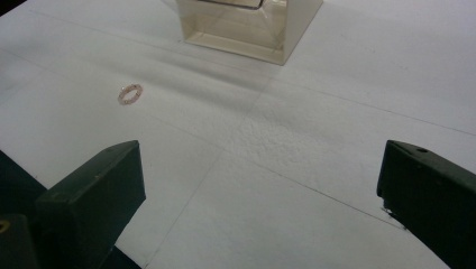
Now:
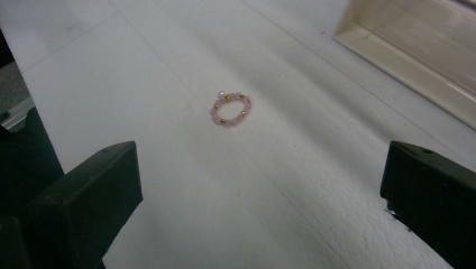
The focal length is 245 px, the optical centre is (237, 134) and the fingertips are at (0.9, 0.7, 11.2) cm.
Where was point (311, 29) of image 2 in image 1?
[173, 41]
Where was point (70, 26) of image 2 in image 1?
[7, 87]
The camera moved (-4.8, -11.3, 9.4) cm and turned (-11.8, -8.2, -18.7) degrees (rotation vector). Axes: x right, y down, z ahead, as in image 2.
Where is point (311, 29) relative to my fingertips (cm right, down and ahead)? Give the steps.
In image 1: (173, 41)
Lens distortion: small
Corrected for the turn = (173, 41) rotated by (11.8, 8.2, 18.7) degrees = (248, -31)
Parallax in x = 248 - 311 = -63 px
Pixels from centre = 248 - 237 = 11 px
Depth = (focal length · move right - pixels from centre · move ahead) / parallax = (245 · (-4.8) - 11 · 9.4) / (-63) = (-1176 - 103.4) / (-63) = -1279.4 / (-63) = 20.3 cm
Right of the camera = (x - centre x) · depth / focal length = (311 - 237) · 20.3 / 245 = 6.1 cm
Down from the camera = (y - centre y) · depth / focal length = (29 - 134) · 20.3 / 245 = -8.7 cm
Offset = (right, down, depth) - fingertips = (6.1, -8.7, 20.3) - (0.9, 0.7, 11.2) = (5.2, -9.4, 9.1) cm
Would the fingertips close on that exact spot? no
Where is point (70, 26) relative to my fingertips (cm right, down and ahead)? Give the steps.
In image 1: (7, 87)
Lens distortion: small
Corrected for the turn = (7, 87) rotated by (11.8, 8.2, 18.7) degrees = (82, -25)
Parallax in y = -25 - 26 = -51 px
Pixels from centre = -25 - 134 = -159 px
Depth = (focal length · move down - pixels from centre · move ahead) / parallax = (245 · (-11.3) - (-159) · 9.4) / (-51) = (-2768.5 - (-1494.6)) / (-51) = -1273.9 / (-51) = 25.0 cm
Right of the camera ≈ -17.3 cm
Down from the camera ≈ -11.2 cm
Offset = (right, down, depth) - fingertips = (-17.3, -11.2, 25.0) - (0.9, 0.7, 11.2) = (-18.2, -11.9, 13.8) cm
Would the fingertips close on that exact spot? no
